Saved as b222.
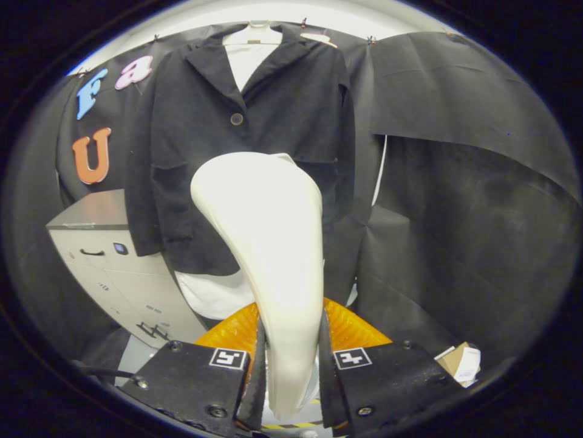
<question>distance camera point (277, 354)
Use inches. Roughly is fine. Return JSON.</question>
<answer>{"answer_in": 3}</answer>
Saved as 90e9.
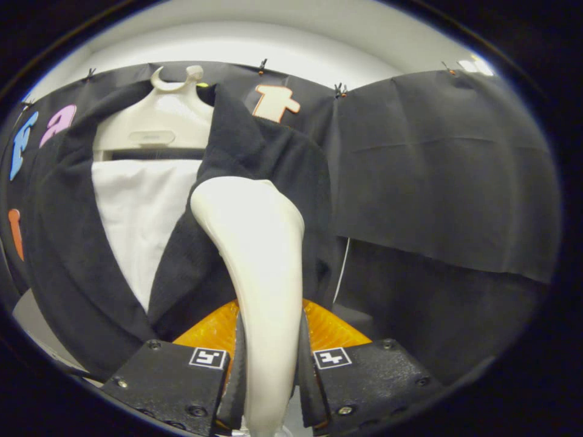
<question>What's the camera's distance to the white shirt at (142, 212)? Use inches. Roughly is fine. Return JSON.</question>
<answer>{"answer_in": 5}</answer>
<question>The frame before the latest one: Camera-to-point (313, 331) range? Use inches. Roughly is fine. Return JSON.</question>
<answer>{"answer_in": 4}</answer>
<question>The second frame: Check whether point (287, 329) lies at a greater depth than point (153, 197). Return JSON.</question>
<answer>{"answer": false}</answer>
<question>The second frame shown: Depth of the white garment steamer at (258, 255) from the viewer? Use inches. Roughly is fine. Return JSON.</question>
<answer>{"answer_in": 4}</answer>
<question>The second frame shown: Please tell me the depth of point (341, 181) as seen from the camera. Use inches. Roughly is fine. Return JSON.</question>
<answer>{"answer_in": 28}</answer>
